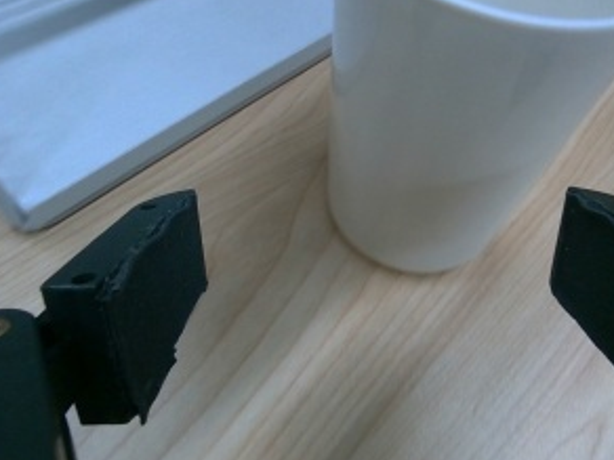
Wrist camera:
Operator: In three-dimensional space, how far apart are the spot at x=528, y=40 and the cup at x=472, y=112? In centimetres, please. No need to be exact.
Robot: 2 centimetres.
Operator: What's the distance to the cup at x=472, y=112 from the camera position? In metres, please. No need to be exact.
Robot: 0.10 metres.
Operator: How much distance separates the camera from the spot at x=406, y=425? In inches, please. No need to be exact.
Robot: 5 inches.
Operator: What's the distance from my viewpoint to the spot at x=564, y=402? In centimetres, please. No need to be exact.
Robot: 14 centimetres.
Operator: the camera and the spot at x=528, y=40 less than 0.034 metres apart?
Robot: No.
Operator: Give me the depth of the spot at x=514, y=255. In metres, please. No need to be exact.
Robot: 0.17 metres.
